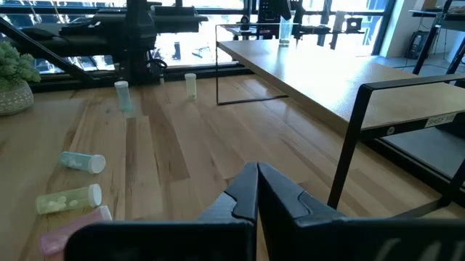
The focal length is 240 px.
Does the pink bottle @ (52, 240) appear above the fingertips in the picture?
Nope.
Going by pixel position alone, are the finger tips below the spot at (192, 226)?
Nope.
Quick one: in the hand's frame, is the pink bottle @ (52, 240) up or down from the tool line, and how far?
It's 14.2 centimetres down in the gripper's frame.
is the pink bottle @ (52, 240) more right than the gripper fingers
nope
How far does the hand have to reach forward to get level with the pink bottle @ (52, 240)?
Roughly 9.6 centimetres ahead of the tips.
